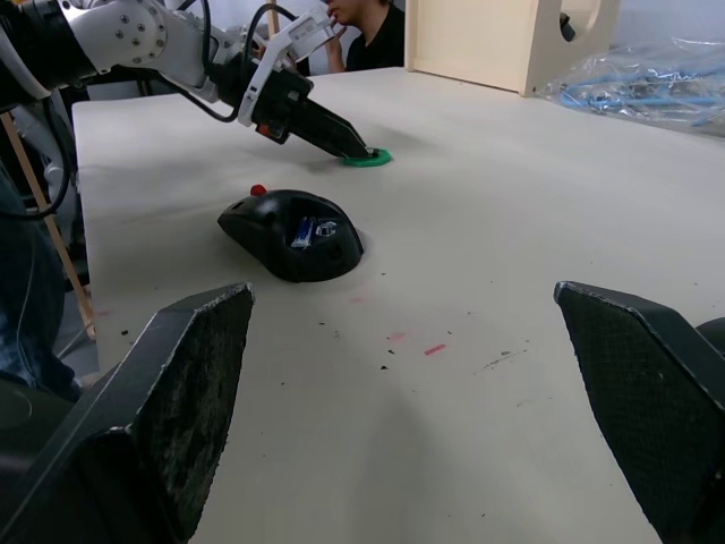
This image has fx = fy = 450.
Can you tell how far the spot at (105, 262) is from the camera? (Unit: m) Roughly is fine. 0.28 m.
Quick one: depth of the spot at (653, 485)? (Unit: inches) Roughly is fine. Close to 3 in.
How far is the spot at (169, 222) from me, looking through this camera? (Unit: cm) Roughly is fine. It's roughly 33 cm from the lens.
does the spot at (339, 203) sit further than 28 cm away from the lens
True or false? True
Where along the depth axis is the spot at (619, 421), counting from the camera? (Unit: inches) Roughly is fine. Roughly 3 in from the viewpoint.
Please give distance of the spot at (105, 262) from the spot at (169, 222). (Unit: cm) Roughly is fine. It comes to 6 cm.
